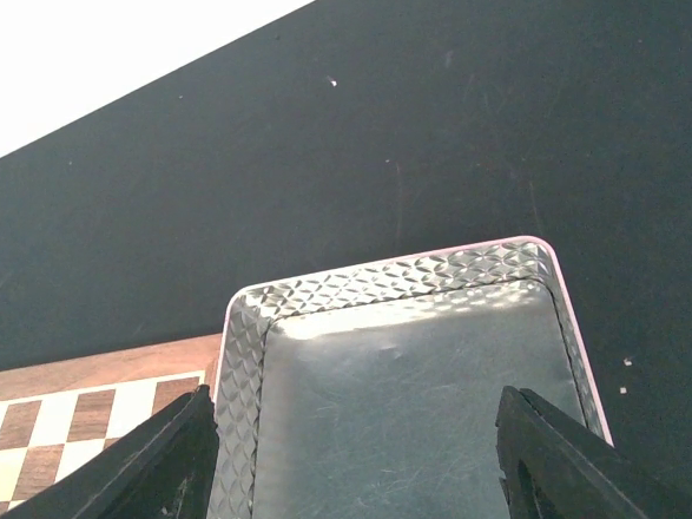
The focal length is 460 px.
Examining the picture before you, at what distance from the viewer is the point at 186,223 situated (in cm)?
37.3

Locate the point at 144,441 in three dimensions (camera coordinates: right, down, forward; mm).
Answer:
(-31, 28, 70)

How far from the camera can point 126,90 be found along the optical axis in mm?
546

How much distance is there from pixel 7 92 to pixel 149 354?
43.1cm

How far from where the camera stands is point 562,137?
0.958 ft

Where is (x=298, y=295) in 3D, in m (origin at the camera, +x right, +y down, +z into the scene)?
(-0.027, 0.021, 0.266)

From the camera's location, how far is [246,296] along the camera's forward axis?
0.258 meters

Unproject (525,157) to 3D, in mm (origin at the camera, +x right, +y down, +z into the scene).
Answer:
(115, -65, 294)

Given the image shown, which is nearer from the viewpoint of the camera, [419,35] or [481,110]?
[481,110]

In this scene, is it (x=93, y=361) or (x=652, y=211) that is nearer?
(x=652, y=211)

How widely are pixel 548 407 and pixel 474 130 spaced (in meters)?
0.271

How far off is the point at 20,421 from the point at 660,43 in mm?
489

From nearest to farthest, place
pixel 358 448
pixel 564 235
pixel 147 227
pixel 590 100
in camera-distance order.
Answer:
1. pixel 358 448
2. pixel 564 235
3. pixel 590 100
4. pixel 147 227

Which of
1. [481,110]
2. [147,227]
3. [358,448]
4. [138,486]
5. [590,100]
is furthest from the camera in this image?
[147,227]

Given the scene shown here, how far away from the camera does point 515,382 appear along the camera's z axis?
0.229m

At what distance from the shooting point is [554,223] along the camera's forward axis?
26.5 cm

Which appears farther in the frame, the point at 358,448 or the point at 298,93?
the point at 298,93

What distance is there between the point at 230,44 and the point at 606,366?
0.468 meters

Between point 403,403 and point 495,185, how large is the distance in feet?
0.482

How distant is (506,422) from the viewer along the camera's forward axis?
0.091 metres

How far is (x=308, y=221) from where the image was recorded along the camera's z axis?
33.0 centimetres

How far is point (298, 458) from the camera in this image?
246 millimetres

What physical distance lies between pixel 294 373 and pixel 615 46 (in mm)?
306
